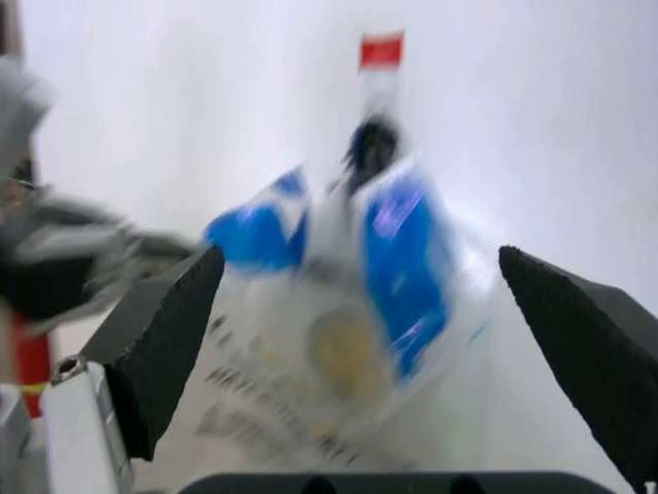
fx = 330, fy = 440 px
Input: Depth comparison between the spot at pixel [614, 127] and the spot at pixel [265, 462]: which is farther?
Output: the spot at pixel [265, 462]
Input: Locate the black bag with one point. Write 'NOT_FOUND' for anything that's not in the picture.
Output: NOT_FOUND
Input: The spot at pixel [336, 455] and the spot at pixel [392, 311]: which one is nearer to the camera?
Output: the spot at pixel [392, 311]
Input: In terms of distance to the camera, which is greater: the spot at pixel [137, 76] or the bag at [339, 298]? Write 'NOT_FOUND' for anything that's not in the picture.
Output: the spot at pixel [137, 76]
